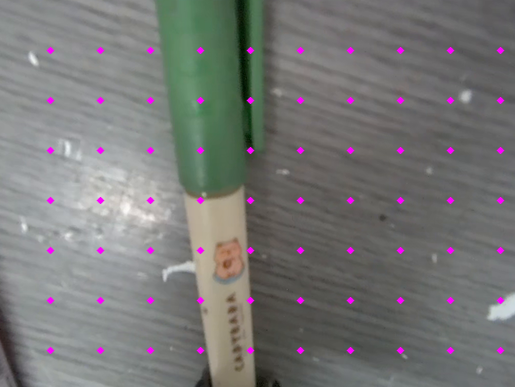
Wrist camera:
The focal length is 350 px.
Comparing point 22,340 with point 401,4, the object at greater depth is point 22,340.
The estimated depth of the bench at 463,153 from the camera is 71mm.
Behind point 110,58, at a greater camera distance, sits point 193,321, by 20mm.
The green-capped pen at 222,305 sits 71mm from the camera.
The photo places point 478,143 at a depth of 70mm.
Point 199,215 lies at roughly 64mm from the camera.
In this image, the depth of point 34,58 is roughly 67mm.
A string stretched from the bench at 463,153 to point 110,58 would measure 72mm.
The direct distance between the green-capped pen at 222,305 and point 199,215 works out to 19mm.
